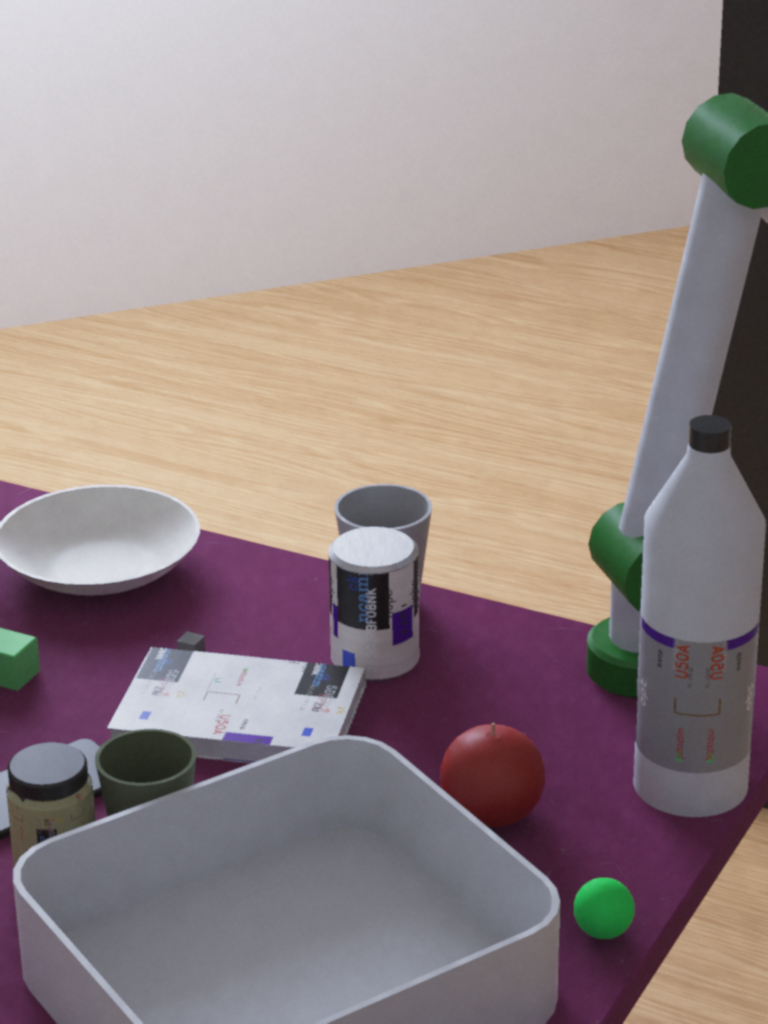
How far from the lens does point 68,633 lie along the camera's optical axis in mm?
2149

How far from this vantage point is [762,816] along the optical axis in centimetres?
344.7

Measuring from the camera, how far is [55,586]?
216.1 centimetres

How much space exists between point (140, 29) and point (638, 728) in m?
3.103

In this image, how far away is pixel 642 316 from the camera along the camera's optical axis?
493.2cm

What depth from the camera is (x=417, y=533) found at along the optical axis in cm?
211.7

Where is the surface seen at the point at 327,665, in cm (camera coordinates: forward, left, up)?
(206.1, 4.7, -12.6)

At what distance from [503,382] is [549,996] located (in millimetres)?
3043

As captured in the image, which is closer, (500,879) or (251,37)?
(500,879)

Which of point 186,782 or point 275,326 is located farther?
point 275,326

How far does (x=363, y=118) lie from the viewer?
497.7cm

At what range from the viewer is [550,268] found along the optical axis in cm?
515.0

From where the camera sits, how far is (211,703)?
2.013m

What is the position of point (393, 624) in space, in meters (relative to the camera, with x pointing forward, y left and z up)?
(2.048, -0.008, -0.092)

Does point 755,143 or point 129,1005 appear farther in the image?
point 755,143

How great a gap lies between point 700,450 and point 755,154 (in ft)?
0.768

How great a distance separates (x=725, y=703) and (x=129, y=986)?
48.4cm
